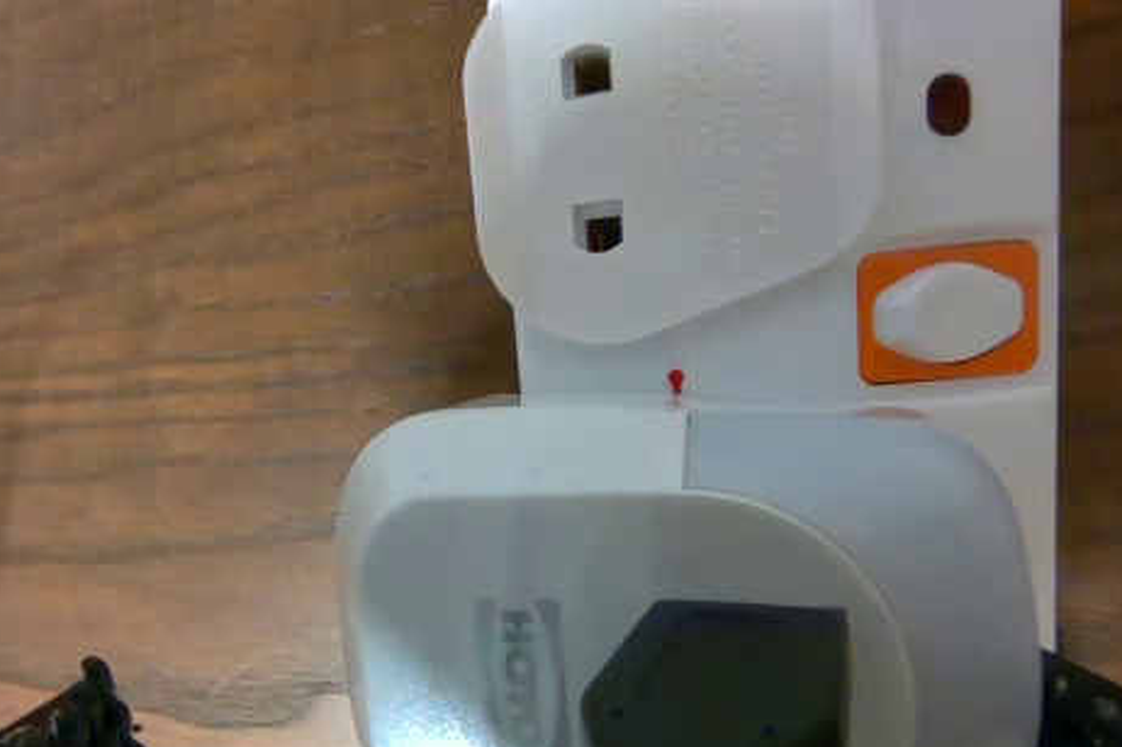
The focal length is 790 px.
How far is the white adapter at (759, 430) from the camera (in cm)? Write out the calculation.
Actual size ≈ 7.9 cm
Endpoints: (391, 428), (1053, 433)
Size in pixels = √((1053 − 391)² + (433 − 428)²) = 662 px
Depth = focal length × actual size ÷ size in pixels = 790 × 7.9 ÷ 662 = 9.4 cm
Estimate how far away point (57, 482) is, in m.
0.170
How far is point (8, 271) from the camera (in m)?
0.164
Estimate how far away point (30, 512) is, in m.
0.173
